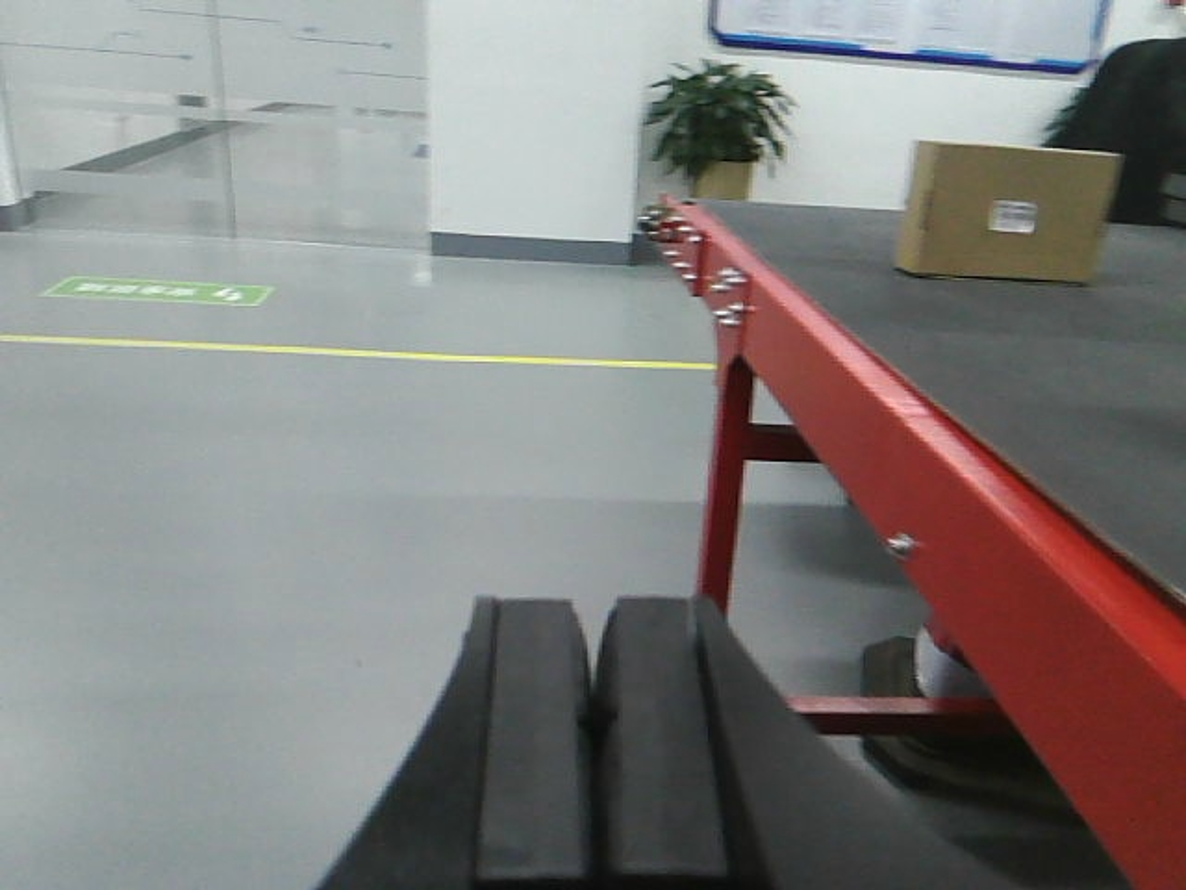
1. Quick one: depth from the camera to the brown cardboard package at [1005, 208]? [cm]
99.5 centimeters or so.
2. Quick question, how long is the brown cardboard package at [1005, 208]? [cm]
About 21.5 centimeters, I think.
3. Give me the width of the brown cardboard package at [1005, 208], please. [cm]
About 13.4 centimeters, judging by the image.
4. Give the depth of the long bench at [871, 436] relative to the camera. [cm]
It's roughly 71.2 centimeters from the lens.
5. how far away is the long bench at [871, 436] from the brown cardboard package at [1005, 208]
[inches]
I'd say 17.1 inches.
